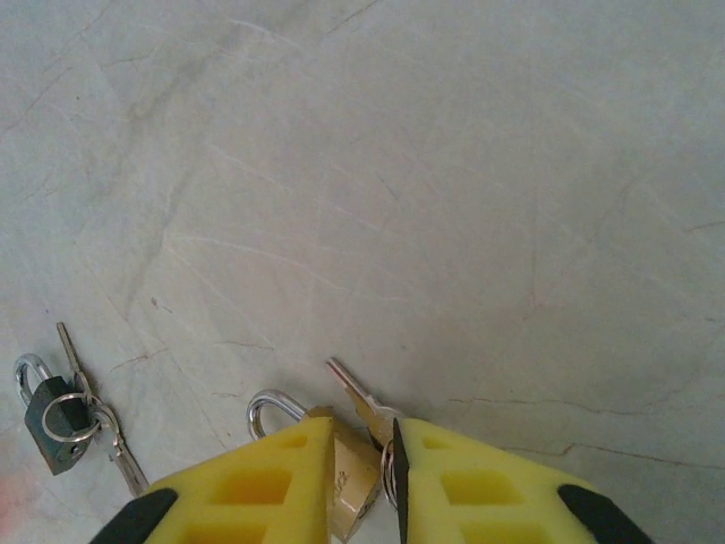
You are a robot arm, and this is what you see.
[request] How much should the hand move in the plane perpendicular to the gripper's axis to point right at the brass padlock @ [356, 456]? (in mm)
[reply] 2 mm left; 13 mm down
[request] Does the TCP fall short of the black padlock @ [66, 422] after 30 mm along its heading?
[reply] Yes
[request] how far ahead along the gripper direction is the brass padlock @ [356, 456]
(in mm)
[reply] 7 mm
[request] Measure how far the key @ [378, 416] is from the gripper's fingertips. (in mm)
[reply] 17 mm
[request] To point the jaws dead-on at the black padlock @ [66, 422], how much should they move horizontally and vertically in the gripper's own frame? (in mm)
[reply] 118 mm left; 58 mm down
